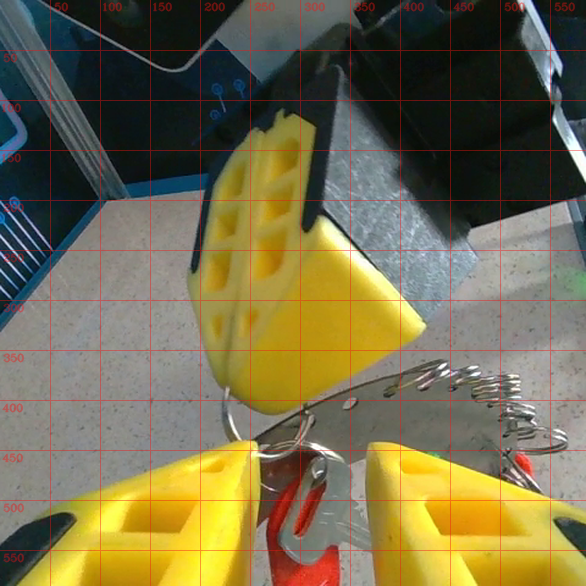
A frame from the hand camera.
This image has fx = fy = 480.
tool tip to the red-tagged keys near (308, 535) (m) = 0.034
